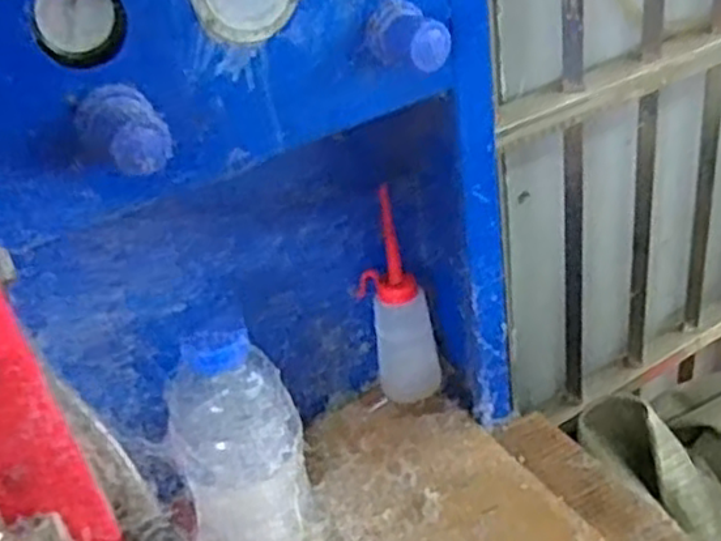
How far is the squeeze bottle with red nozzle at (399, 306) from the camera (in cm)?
68.7
